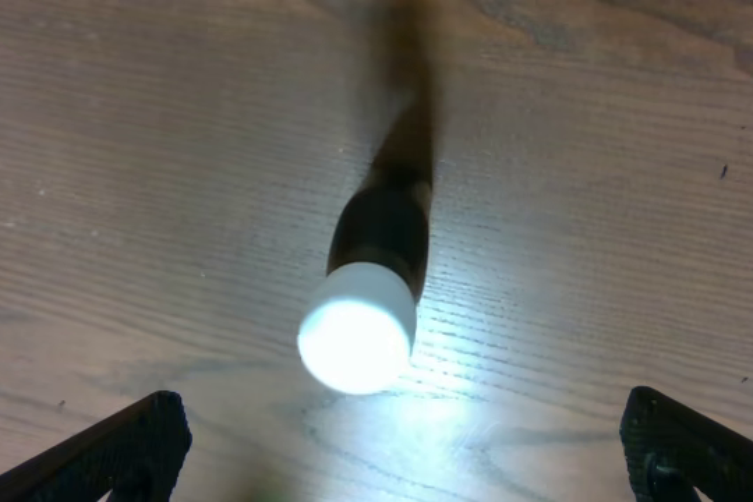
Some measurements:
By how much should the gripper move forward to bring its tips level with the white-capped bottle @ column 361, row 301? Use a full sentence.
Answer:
Measured along the approach axis, the fingertips are short of the white-capped bottle @ column 361, row 301 by 2.4 cm.
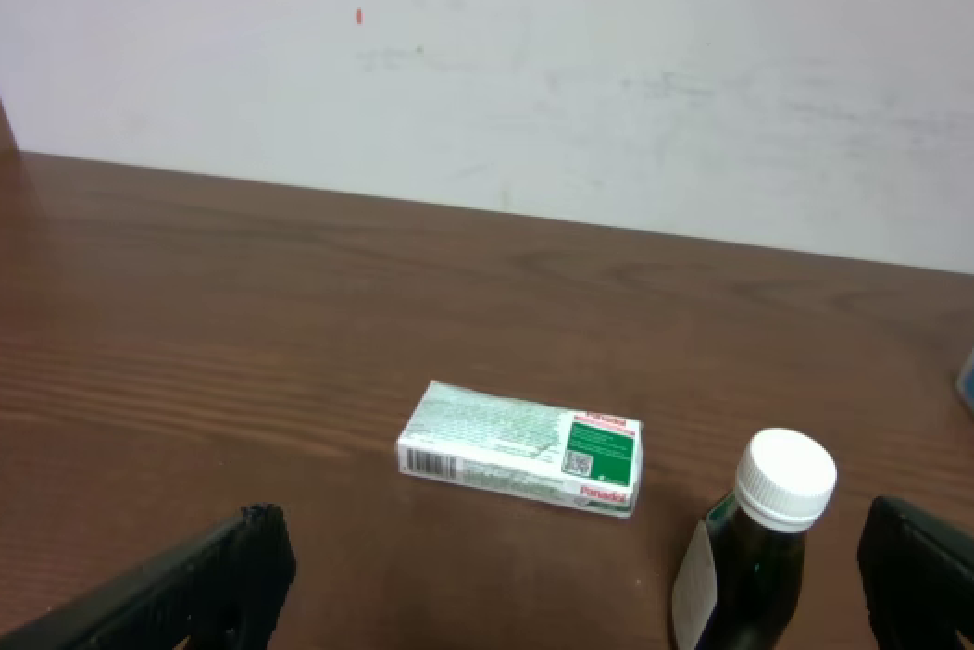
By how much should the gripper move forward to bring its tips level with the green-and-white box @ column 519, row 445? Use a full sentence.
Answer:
Measured along the approach axis, the fingertips are short of the green-and-white box @ column 519, row 445 by 17.5 cm.
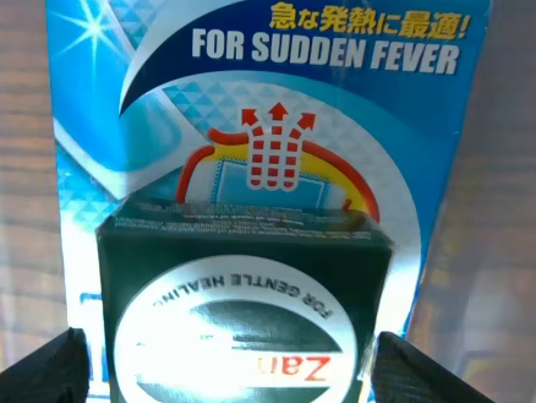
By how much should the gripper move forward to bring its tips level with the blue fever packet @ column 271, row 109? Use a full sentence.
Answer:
Measured along the approach axis, the fingertips are short of the blue fever packet @ column 271, row 109 by 2.8 cm.
